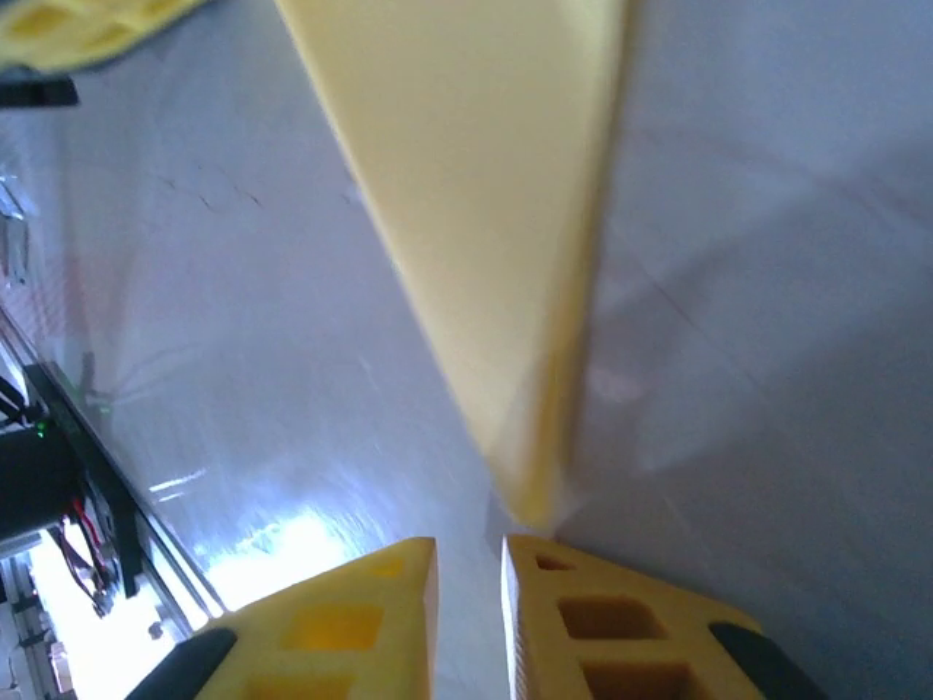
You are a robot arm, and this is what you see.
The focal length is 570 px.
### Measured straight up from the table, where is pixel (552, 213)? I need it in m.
approximately 0.000 m

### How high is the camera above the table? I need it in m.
approximately 0.064 m

